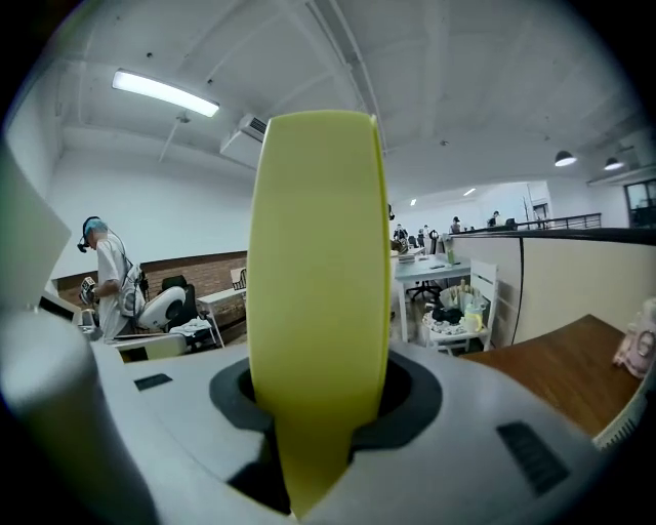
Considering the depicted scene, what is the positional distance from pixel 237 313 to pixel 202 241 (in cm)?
146.6

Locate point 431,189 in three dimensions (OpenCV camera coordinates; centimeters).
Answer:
(249.3, -172.2, 321.7)

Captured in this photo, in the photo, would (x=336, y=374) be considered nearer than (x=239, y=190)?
Yes

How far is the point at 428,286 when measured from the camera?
242.4 cm

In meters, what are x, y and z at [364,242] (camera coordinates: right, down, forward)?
(0.014, -0.007, 0.060)

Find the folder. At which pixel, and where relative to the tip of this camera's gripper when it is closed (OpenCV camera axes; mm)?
(318, 276), offset (3, -46, -47)

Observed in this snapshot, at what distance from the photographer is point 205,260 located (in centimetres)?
224.5

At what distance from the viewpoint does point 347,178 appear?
0.204ft

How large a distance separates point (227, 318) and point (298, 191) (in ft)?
10.48

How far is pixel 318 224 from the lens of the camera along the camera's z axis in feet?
0.20

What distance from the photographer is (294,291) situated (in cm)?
5.9

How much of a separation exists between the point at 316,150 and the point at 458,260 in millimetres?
1827

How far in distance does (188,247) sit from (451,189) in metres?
5.49

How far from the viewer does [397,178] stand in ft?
11.49

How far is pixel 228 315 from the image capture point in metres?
2.45

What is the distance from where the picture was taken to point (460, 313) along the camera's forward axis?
2.866 ft

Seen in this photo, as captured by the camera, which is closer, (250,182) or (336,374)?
(336,374)

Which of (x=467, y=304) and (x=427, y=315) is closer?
(x=467, y=304)
